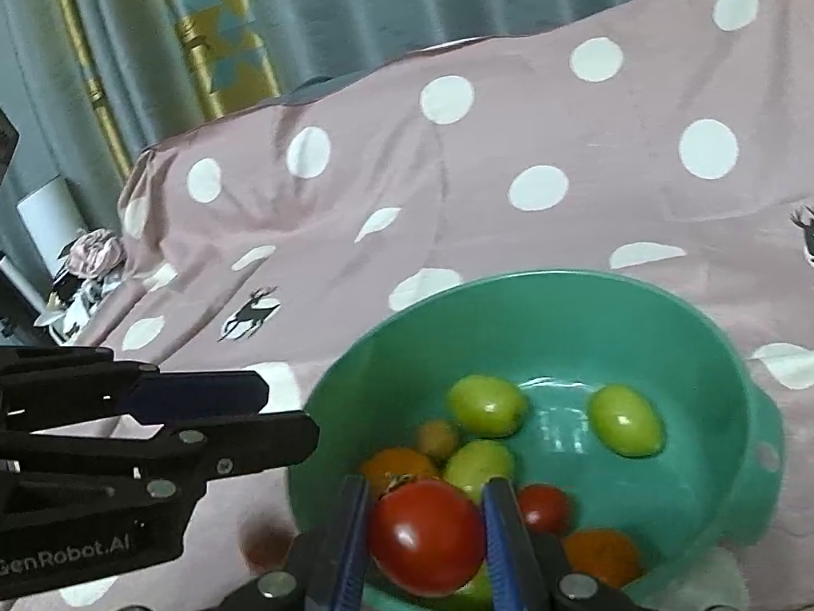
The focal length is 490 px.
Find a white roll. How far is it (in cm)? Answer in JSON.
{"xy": [53, 220], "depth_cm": 97.8}
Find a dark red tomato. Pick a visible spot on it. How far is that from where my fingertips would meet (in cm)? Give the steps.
Where the fingertips would meet: pixel (436, 504), depth ≈ 12.9 cm
Dark red tomato: pixel (426, 537), depth ≈ 10.7 cm
Forward = object depth - fingertip depth = 10.7 - 12.9 = -2.2 cm
Right of the fingertips ≈ -0.2 cm
Down from the fingertips ≈ 0.2 cm
Total distance = sqrt(forward^2 + right^2 + down^2) = sqrt((-2.2)^2 + (-0.2)^2 + 0.2^2) = 2.2 cm
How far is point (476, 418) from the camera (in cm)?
27.9
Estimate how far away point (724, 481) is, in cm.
17.4
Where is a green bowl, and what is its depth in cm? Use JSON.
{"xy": [564, 335], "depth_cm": 28.3}
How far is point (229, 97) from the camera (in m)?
0.930
